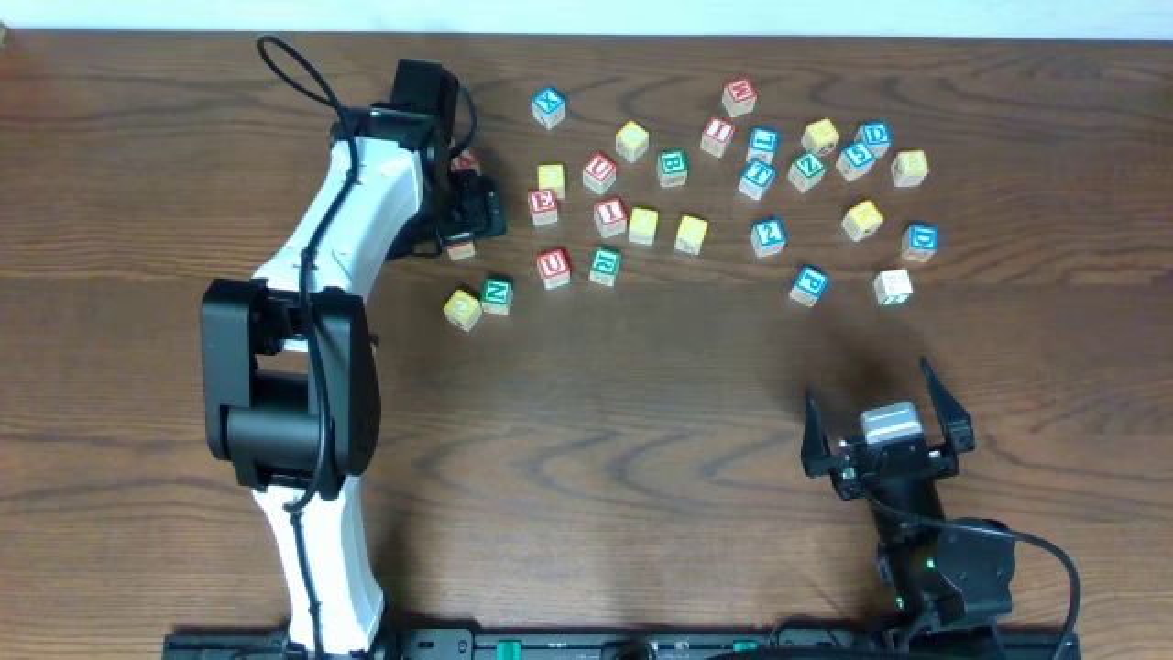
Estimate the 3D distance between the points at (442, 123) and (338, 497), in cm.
35.5
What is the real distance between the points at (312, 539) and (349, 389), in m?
0.140
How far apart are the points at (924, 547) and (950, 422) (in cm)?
11.9
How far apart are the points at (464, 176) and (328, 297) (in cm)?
36.4
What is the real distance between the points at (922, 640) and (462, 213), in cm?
55.8
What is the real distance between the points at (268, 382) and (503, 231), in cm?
36.5
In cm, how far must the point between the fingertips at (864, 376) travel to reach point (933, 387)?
6.5
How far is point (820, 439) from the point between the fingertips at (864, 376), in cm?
7.9
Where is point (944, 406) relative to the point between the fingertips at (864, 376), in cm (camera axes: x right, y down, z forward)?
4.7, 2.1, -6.3
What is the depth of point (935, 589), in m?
0.619
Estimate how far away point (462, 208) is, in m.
0.837
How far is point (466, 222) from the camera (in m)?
0.835
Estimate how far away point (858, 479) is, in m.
0.702
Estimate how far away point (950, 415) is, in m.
0.692
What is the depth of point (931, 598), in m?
0.637
